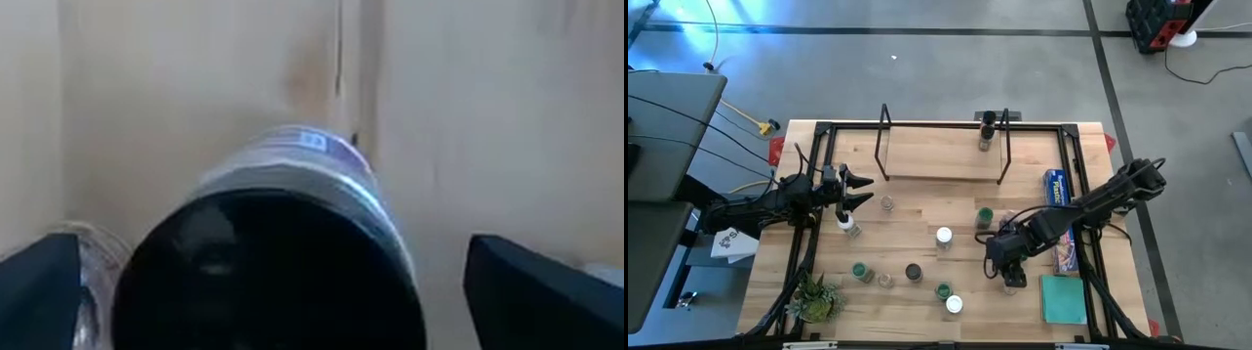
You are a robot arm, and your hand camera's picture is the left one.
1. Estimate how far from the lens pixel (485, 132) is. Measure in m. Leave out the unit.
0.202
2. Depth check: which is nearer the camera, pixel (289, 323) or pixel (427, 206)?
pixel (289, 323)
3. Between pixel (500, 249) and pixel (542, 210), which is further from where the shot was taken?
pixel (542, 210)
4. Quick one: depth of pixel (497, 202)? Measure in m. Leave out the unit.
0.204
